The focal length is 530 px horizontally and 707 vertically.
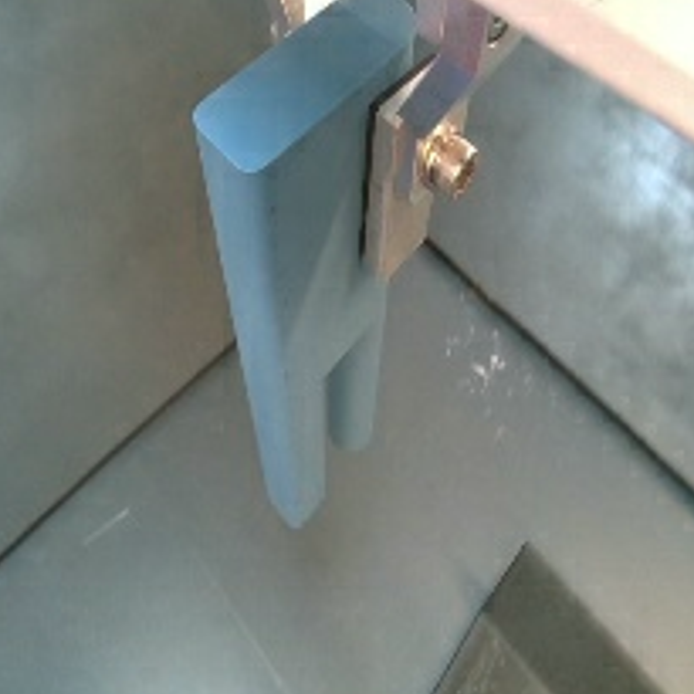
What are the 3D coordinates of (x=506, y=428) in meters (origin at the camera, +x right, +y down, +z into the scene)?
(0.110, 0.042, 0.374)

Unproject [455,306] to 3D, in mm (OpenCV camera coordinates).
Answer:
(84, -24, 415)

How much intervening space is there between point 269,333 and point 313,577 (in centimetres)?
19.6

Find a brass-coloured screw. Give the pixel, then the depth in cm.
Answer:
(445, 167), 12.1 cm

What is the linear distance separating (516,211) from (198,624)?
1.001 feet

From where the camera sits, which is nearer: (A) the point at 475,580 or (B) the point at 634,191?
(A) the point at 475,580

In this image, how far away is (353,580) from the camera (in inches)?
12.54

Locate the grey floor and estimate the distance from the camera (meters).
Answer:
(157, 499), 0.326 meters

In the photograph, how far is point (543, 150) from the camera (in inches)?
15.53

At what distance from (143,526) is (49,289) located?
0.119 m

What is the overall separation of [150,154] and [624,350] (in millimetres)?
332

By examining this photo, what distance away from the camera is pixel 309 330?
0.162 m

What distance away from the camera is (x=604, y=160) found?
1.240 ft

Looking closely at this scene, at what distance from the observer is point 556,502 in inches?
13.91

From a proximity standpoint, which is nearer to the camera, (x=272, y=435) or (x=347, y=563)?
(x=272, y=435)

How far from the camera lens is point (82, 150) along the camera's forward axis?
0.995 feet

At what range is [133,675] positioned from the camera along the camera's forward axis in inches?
11.19

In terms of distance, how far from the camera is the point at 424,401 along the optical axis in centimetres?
37.6

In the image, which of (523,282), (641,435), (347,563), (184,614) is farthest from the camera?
(523,282)
